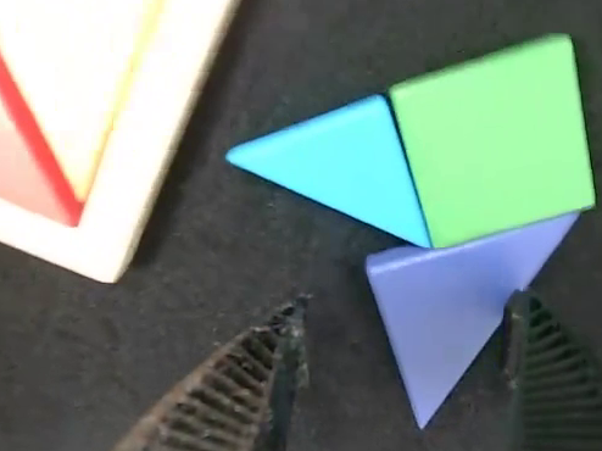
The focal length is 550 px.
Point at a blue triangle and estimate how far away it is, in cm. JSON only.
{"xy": [332, 171], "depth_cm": 11.5}
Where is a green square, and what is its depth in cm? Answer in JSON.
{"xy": [495, 138], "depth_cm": 11.3}
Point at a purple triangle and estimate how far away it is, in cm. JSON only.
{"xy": [455, 306], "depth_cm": 13.0}
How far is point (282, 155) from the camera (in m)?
0.114
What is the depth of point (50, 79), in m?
0.108
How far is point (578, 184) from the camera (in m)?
0.117
